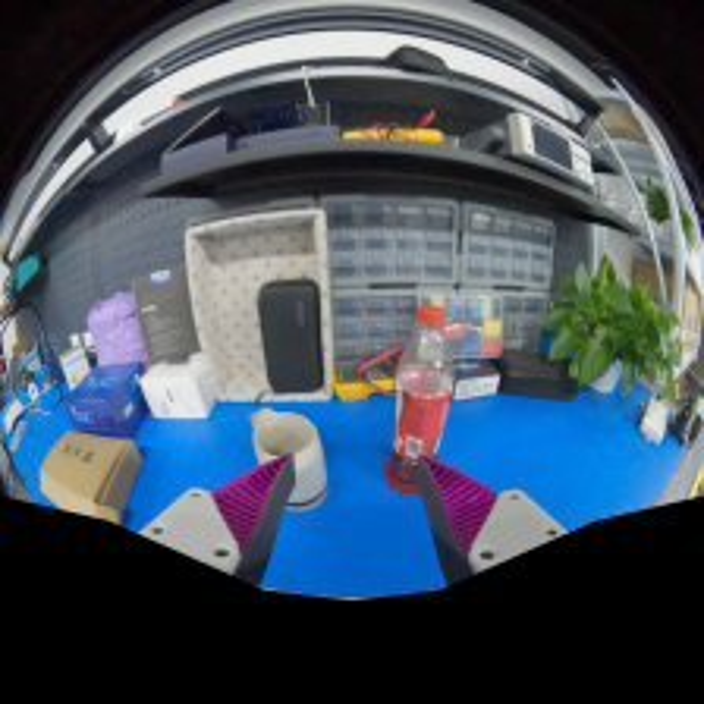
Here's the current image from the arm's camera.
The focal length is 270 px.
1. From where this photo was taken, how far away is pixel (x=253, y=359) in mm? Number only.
572
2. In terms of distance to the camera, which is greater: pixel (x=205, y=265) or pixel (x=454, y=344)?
pixel (x=454, y=344)
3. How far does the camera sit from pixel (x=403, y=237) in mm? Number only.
500
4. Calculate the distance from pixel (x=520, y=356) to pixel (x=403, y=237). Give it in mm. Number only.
351
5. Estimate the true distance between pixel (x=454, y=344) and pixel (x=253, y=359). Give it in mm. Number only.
427
